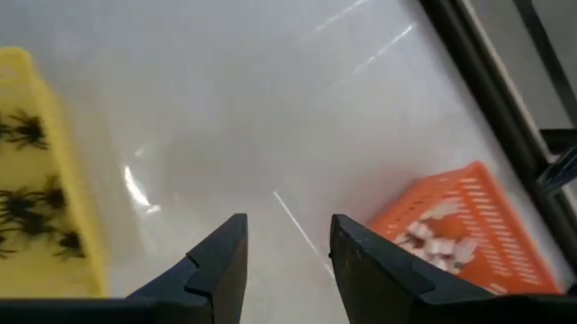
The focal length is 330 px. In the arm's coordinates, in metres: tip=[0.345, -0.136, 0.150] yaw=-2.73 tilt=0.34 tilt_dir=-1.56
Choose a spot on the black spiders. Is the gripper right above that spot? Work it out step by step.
Black spiders: pixel (9, 194)
Where the gripper would land: (254, 192)
Offset right in the image ≈ -0.172 m
Offset up in the image ≈ 0.001 m
Image right, in the arm's axes = (cos(yaw), sin(yaw)) = (cos(-2.73), sin(-2.73)) = (-0.916, -0.400)
Image up, in the arm's axes = (-sin(yaw), cos(yaw)) = (0.400, -0.916)
Move = offset right × image right + offset up × image up = -0.172 × (-0.916, -0.400) + 0.001 × (0.400, -0.916) = (0.158, 0.068) m
New position = tip + move = (0.345, -0.136) + (0.158, 0.068) = (0.503, -0.068) m
Distance to move = √(0.158² + 0.068²) = 0.172 m
Lined up (within 0.02 m)? 0.172 ≥ 0.02, so no
